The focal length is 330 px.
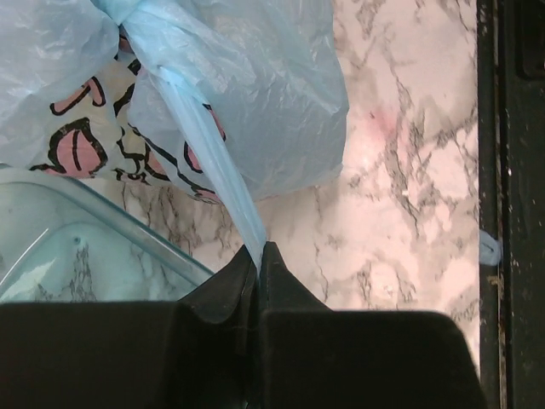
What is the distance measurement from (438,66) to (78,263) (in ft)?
1.321

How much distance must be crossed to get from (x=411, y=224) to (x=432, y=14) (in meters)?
0.218

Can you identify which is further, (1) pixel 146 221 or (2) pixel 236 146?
(1) pixel 146 221

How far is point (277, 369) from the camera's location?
0.029 metres

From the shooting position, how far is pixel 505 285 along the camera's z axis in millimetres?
323

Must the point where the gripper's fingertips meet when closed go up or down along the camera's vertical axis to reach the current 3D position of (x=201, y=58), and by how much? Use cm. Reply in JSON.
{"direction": "up", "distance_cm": 7.4}

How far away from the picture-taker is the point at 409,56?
0.336 metres

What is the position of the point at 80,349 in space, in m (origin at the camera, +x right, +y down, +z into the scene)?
(-0.018, 0.013, 0.030)

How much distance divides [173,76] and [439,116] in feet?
0.974

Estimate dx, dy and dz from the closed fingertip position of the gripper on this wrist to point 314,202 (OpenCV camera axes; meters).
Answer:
(0.045, -0.025, 0.172)

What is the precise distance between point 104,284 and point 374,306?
25.5cm

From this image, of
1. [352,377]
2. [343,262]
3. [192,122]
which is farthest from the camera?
[343,262]

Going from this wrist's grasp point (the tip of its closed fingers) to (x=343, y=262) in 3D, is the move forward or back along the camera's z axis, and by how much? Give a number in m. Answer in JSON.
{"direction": "forward", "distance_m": 0.167}

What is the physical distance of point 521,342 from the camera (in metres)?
0.315

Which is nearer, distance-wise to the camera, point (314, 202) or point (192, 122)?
point (192, 122)

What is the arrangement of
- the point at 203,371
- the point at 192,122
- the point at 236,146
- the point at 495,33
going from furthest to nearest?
the point at 495,33
the point at 236,146
the point at 192,122
the point at 203,371

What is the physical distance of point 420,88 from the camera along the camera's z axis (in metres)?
0.333

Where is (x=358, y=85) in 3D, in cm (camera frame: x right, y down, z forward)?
(8.3, -12.3, 33.2)

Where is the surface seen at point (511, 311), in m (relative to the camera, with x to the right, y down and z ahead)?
(0.228, 0.099, 0.318)

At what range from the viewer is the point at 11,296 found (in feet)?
1.014

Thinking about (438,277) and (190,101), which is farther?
(438,277)

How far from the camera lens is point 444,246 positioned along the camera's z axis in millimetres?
319

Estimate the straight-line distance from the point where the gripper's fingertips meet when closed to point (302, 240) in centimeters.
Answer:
17.2

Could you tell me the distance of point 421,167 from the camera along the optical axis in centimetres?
32.6

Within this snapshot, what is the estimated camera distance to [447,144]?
32.9 cm

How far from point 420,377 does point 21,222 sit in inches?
15.09

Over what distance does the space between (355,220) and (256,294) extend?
0.245 m
